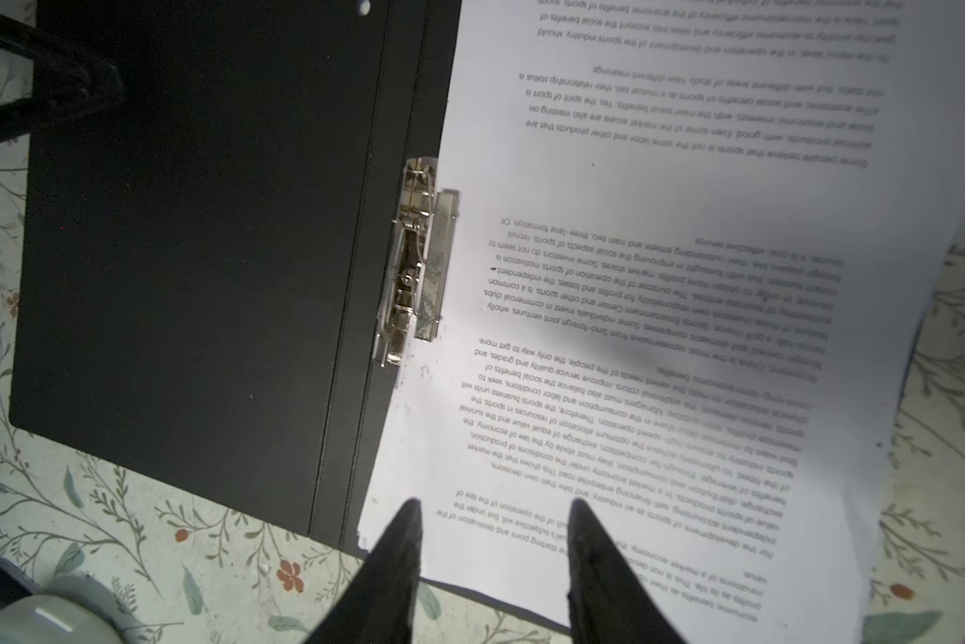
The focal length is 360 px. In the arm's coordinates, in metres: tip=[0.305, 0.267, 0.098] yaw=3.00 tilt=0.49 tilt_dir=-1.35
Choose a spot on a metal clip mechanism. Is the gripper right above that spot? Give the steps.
Metal clip mechanism: at (427, 211)
Where the gripper would land: (524, 422)
Error right in the image ≈ -0.048 m
Error up in the image ≈ 0.098 m
Image right, in the arm's axes = (cos(yaw), sin(yaw)) = (cos(3.00), sin(3.00)) = (-0.990, 0.141)
Image up, in the arm's axes = (-sin(yaw), cos(yaw)) = (-0.141, -0.990)
Move = error right × image right + error up × image up = -0.048 × (-0.990, 0.141) + 0.098 × (-0.141, -0.990) = (0.034, -0.104) m
New position = tip + move = (0.305, 0.267) + (0.034, -0.104) = (0.339, 0.163) m
Length of the move = √(0.034² + (-0.104)²) = 0.109 m
Lined up (within 0.02 m)? 0.109 ≥ 0.02, so no
